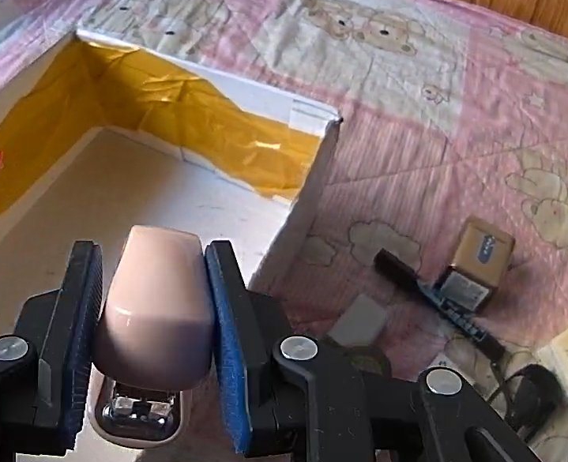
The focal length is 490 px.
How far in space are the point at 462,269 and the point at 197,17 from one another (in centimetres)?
42.0

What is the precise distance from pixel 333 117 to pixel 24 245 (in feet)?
0.875

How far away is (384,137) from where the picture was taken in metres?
0.462

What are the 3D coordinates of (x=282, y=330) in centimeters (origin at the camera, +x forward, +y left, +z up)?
(9.7, 0.0, -2.0)

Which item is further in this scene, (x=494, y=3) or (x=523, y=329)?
(x=494, y=3)

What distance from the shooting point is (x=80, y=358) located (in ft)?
0.277

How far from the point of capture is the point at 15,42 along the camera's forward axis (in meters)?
0.501

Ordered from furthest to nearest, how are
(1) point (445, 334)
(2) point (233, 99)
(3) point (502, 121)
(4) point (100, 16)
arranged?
(4) point (100, 16) → (3) point (502, 121) → (1) point (445, 334) → (2) point (233, 99)

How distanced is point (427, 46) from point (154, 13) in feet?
1.125

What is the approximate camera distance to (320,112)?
0.312 metres

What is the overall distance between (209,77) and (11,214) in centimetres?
20.3

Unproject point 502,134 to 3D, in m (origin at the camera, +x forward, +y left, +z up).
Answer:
(0.477, -0.238, 0.087)

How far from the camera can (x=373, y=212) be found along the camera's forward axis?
41.7 cm

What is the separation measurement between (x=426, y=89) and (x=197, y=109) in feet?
0.891

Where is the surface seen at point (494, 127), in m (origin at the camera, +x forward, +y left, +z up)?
(0.479, -0.229, 0.095)

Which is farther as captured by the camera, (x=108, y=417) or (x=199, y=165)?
(x=199, y=165)

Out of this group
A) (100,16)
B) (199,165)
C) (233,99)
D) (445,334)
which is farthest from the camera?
(100,16)

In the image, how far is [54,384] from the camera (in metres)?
0.072

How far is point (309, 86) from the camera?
0.493 m

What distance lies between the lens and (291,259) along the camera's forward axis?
0.358m

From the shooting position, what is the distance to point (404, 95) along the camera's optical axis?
49.9cm

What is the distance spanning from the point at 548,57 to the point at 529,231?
11.41 inches

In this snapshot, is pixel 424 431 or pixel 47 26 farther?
pixel 47 26
